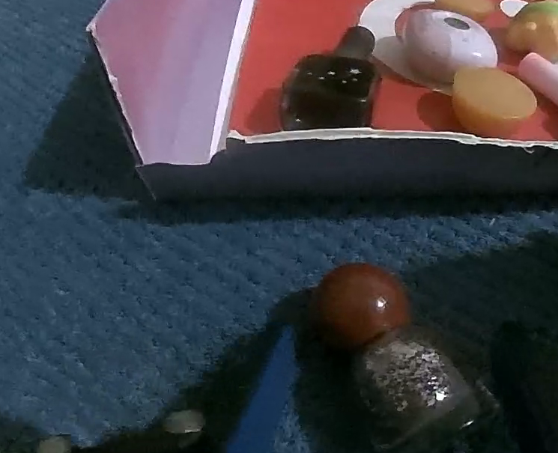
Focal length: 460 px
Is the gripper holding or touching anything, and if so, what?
It doesn't clearly appear to be holding anything, though its tips may be near the small objects at the bottom of the view.
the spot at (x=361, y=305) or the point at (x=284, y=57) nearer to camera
the spot at (x=361, y=305)
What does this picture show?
A close-up of a reddish-brown ball-shaped object beside a shiny, clear-and-grey item on dark blue textured fabric, with a printed, red-backed box or tray edge behind them.
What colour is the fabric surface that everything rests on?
Dark blue
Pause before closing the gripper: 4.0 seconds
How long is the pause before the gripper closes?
The pause is 4.0 seconds.
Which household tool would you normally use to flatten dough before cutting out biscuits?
You would normally use a rolling pin.
